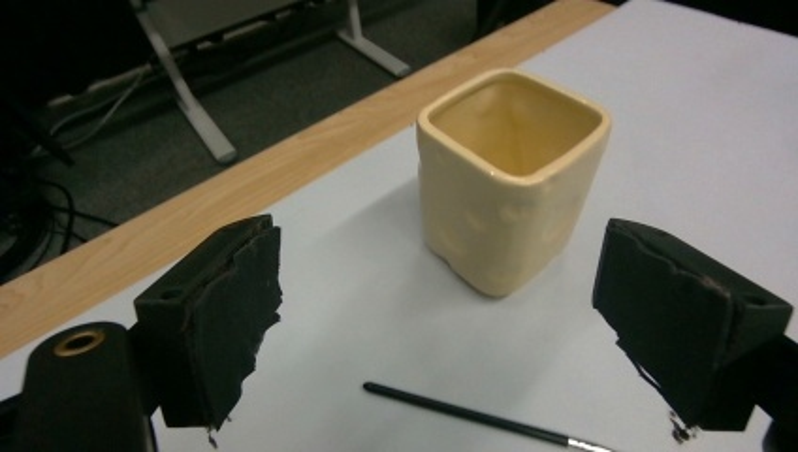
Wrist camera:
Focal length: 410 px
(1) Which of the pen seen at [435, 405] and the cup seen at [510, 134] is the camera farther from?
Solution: cup
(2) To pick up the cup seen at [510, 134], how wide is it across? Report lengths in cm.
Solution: 10.4
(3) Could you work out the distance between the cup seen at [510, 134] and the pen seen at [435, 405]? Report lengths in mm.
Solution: 178
